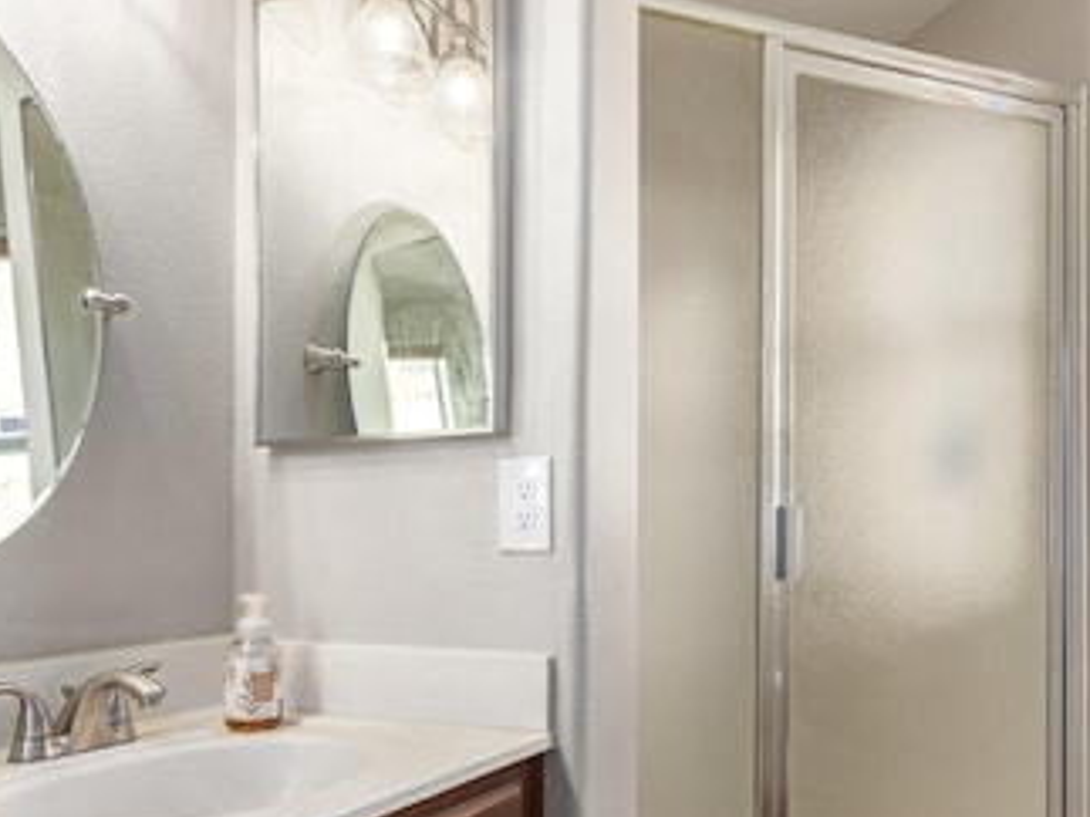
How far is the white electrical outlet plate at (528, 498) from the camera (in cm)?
135.1
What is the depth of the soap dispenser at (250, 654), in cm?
133.8
